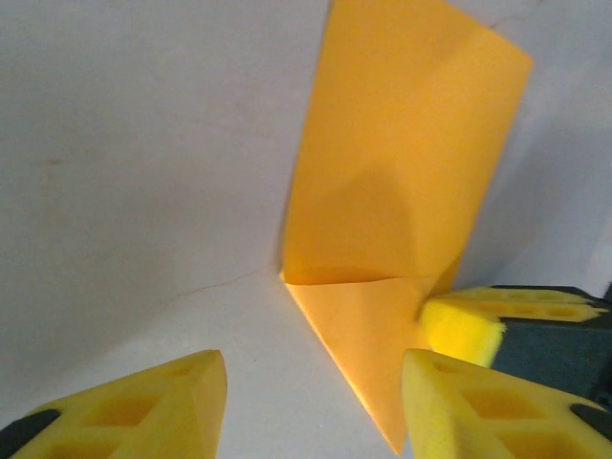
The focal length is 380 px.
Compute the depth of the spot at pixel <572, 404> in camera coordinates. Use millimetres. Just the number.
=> 63
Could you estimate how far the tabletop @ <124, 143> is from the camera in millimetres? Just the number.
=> 89
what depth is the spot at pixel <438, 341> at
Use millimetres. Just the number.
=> 160
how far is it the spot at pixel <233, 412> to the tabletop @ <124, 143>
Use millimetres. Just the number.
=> 95
